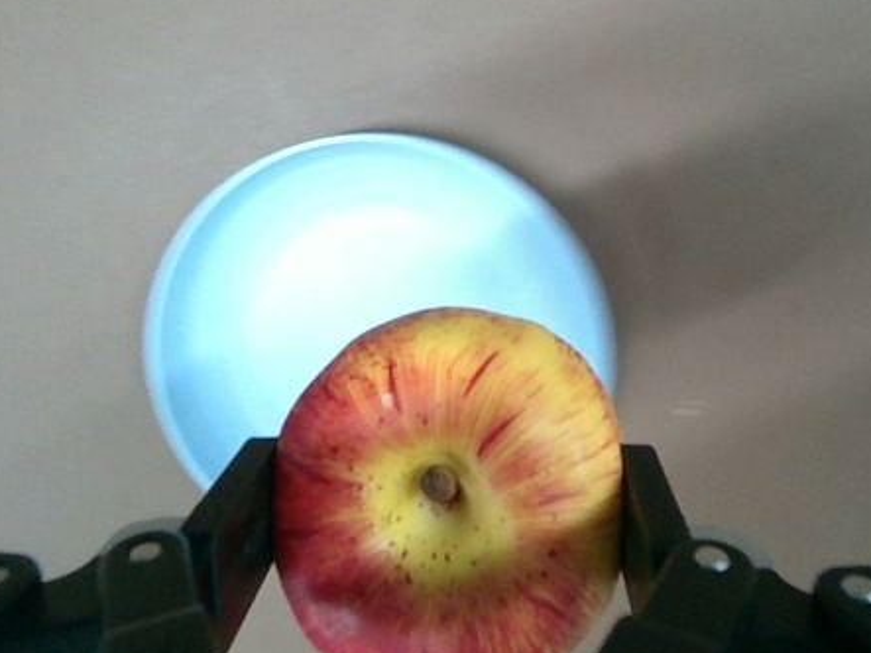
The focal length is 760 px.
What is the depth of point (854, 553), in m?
0.367
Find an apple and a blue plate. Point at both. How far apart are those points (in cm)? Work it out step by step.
Apple: pixel (447, 494), depth ≈ 13.2 cm
Blue plate: pixel (335, 266), depth ≈ 34.3 cm
Offset across the image ≈ 6.9 cm
Depth offset = 34.3 - 13.2 = 21.1 cm
Distance = sqrt(offset across the image^2 + depth offset^2) = sqrt(6.9^2 + 21.1^2) = 22.2 cm
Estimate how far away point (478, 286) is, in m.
0.342
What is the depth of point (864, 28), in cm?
32.3
